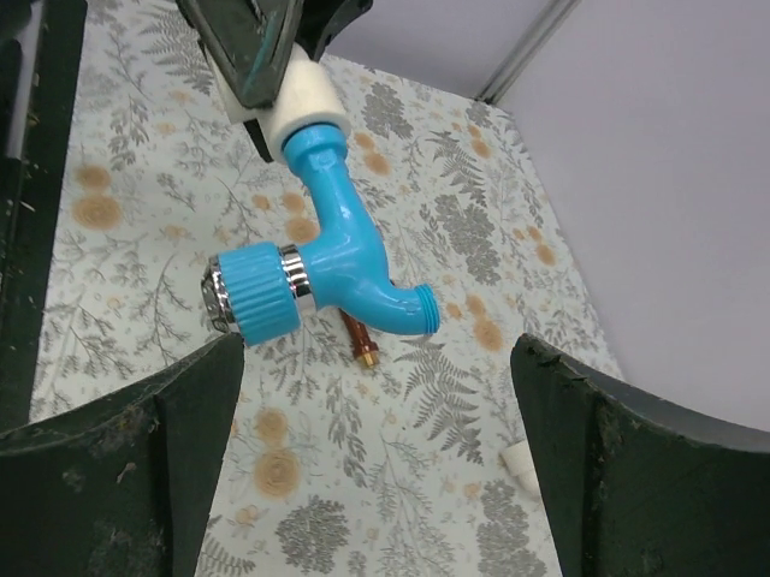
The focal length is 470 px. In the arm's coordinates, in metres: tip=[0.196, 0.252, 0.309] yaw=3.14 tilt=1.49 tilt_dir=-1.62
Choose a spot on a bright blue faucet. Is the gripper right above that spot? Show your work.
Bright blue faucet: pixel (260, 287)
Spot straight below the gripper: (202, 500)
Offset right in the image ≈ -0.033 m, after correcting for the viewing angle (in raw pixels, the point is right of the landing spot)
Offset up in the image ≈ 0.026 m
Image right, in the arm's axes = (cos(yaw), sin(yaw)) = (cos(3.14), sin(3.14)) = (-1.000, 0.002)
Image up, in the arm's axes = (-sin(yaw), cos(yaw)) = (-0.002, -1.000)
Move = offset right * image right + offset up * image up = -0.033 * (-1.000, 0.002) + 0.026 * (-0.002, -1.000) = (0.033, -0.026) m
New position = tip + move = (0.196, 0.252) + (0.033, -0.026) = (0.229, 0.226) m
Distance to move = sqrt(0.033^2 + (-0.026)^2) = 0.042 m
Lined up (within 0.02 m)? 0.042 >= 0.02, so no
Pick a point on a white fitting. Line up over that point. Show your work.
White fitting: pixel (517, 457)
Spot straight below the gripper: (202, 500)
Offset right in the image ≈ 0.303 m
Offset up in the image ≈ 0.057 m
Image right, in the arm's axes = (cos(yaw), sin(yaw)) = (cos(3.14), sin(3.14)) = (-1.000, 0.002)
Image up, in the arm's axes = (-sin(yaw), cos(yaw)) = (-0.002, -1.000)
Move = offset right * image right + offset up * image up = 0.303 * (-1.000, 0.002) + 0.057 * (-0.002, -1.000) = (-0.303, -0.056) m
New position = tip + move = (0.196, 0.252) + (-0.303, -0.056) = (-0.107, 0.196) m
Distance to move = sqrt((-0.303)^2 + (-0.056)^2) = 0.308 m
Lined up before the move (within 0.02 m)? 0.308 >= 0.02, so no
